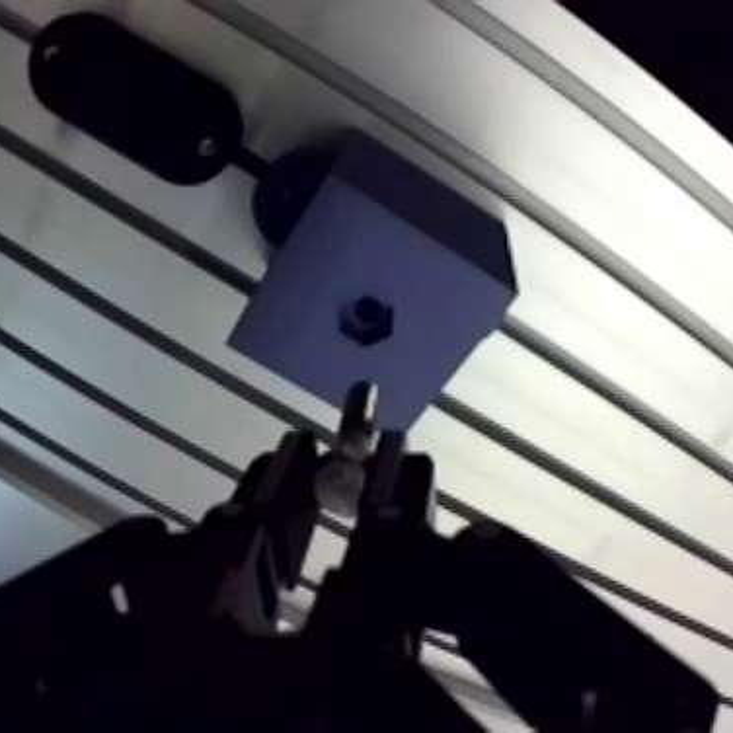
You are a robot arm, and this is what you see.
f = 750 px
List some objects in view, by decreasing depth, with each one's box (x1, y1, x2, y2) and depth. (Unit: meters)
black oval plate: [29, 14, 244, 185], 0.254 m
grey cube block: [228, 133, 517, 429], 0.244 m

